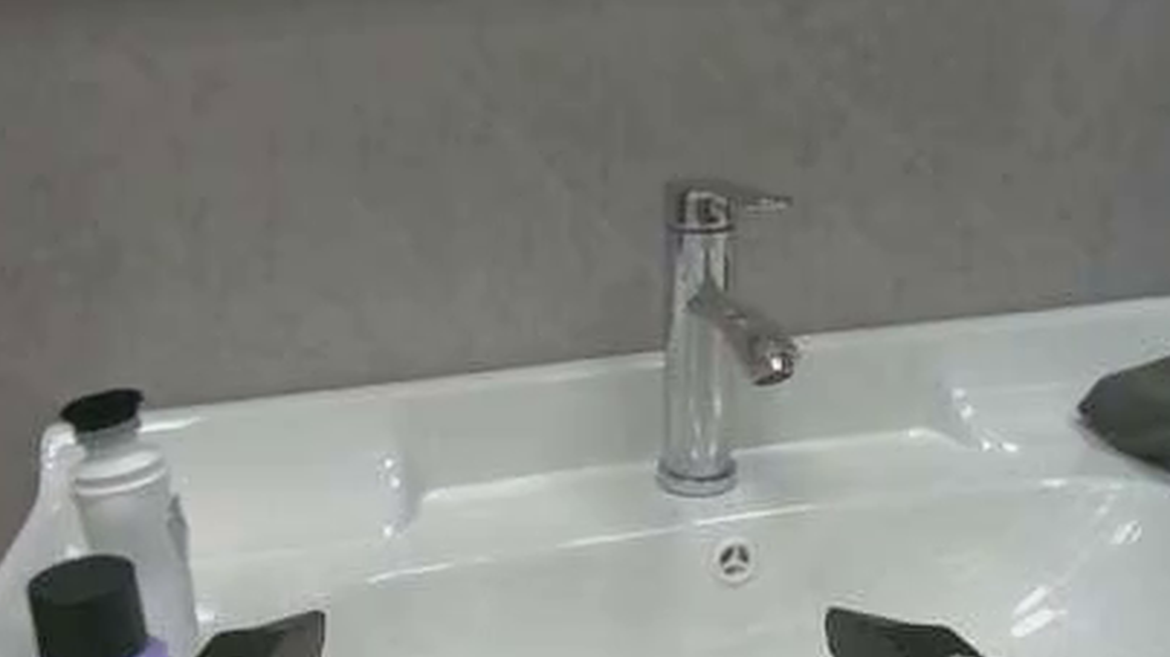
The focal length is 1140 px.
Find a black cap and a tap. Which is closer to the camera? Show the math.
Black cap: at (88, 603), depth ≈ 34.3 cm
Tap: at (693, 444), depth ≈ 69.2 cm
Comparison: 34.3 < 69.2
Answer: black cap
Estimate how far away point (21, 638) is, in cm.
50.3
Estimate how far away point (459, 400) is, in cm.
71.2
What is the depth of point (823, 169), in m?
0.74
